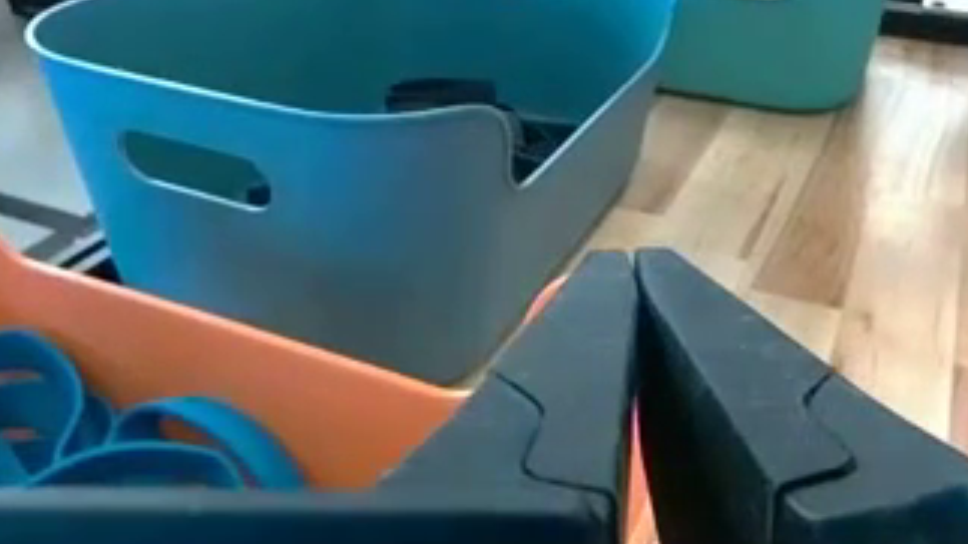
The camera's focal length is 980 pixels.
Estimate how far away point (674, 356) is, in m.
0.083
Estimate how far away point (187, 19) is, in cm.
41.9
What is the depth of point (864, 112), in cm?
58.4
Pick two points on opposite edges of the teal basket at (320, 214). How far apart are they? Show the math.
True size ≈ 25.3 cm
Edges: (28, 35), (628, 176)
Size in pixels = sqrt((628 - 28)^2 + (176 - 35)^2) = 616 px
